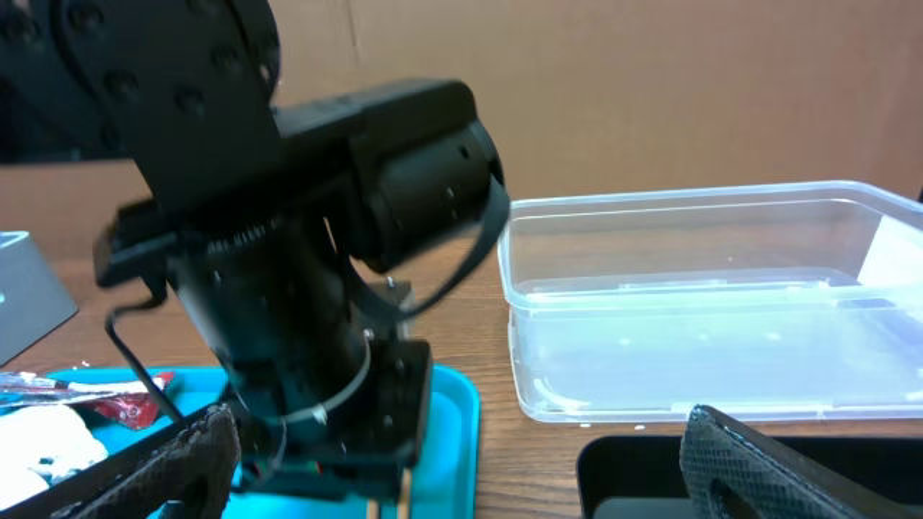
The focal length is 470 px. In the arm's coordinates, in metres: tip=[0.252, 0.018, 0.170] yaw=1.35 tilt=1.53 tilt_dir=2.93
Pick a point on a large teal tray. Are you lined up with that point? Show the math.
Large teal tray: at (447, 469)
Where the gripper would land if it went straight down: below the image
Offset right in the image ≈ -0.024 m
Offset up in the image ≈ 0.139 m
Image right, in the arm's axes = (cos(yaw), sin(yaw)) = (cos(1.35), sin(1.35)) = (0.219, 0.976)
Image up, in the arm's axes = (-sin(yaw), cos(yaw)) = (-0.976, 0.219)
Move = offset right · image right + offset up · image up = -0.024 · (0.219, 0.976) + 0.139 · (-0.976, 0.219) = (-0.141, 0.007) m
Target = tip + move = (0.252, 0.018) + (-0.141, 0.007) = (0.111, 0.025) m
Length of the move = √((-0.141)² + 0.007²) = 0.141 m
Lined up (within 0.02 m)? 0.141 ≥ 0.02, so no
